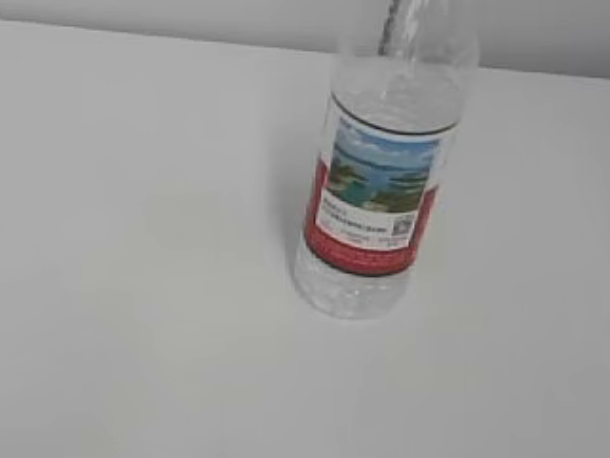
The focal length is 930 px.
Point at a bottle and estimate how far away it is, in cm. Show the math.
Location: (403, 76)
Opposite edges: (329, 105), (451, 143)
Span in pixels = √((451 − 329)² + (143 − 105)²) = 128 px
Actual span ≈ 5.8 cm
Distance = focal length × actual span / span in pixels = 930 × 5.8 / 128 = 42.1 cm
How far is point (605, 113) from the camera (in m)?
0.678
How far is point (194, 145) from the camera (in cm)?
61.4
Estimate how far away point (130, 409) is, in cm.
45.5
